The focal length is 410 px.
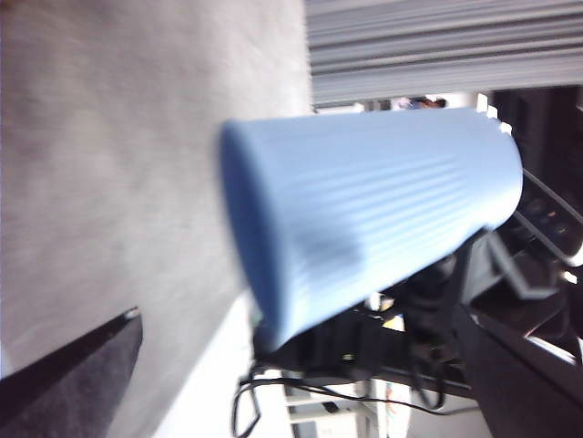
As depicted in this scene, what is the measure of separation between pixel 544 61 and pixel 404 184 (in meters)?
1.684

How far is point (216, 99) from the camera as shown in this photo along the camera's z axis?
0.430 m

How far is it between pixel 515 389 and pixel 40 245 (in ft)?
0.764

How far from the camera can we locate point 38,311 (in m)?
0.225

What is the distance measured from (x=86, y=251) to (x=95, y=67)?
4.63 inches

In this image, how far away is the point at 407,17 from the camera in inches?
59.49

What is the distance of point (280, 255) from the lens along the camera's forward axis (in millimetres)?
126

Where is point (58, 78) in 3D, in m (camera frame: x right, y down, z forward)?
(-0.138, -0.081, 0.240)

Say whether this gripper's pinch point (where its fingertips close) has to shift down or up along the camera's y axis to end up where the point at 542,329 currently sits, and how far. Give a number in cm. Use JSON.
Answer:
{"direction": "down", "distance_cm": 4.0}

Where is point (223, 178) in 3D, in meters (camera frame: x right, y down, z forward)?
(-0.028, -0.015, 0.155)

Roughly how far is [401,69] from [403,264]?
1.612 m

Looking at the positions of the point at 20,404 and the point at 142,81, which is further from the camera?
the point at 142,81

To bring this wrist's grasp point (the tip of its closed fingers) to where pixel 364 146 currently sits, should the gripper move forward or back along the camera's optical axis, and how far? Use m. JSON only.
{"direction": "forward", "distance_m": 0.024}

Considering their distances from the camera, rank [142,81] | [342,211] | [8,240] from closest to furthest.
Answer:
[342,211], [8,240], [142,81]

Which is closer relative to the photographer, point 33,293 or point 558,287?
point 33,293

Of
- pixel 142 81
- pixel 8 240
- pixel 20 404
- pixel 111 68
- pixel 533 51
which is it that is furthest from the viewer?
pixel 533 51

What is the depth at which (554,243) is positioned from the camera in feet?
0.837

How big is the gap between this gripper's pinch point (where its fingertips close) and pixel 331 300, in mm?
19

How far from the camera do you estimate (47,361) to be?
0.298 ft

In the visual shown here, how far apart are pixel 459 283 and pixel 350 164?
0.404ft

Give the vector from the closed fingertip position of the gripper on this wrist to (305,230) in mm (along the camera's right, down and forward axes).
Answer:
(1, -26, 5)

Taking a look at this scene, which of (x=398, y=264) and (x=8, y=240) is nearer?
(x=398, y=264)

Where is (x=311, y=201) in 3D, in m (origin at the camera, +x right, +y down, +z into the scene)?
(0.004, -0.006, 0.129)

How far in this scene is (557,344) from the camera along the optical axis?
0.869ft

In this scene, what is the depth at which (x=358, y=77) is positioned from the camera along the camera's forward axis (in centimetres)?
165.7

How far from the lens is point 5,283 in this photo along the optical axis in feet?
0.676

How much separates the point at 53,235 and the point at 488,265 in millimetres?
248
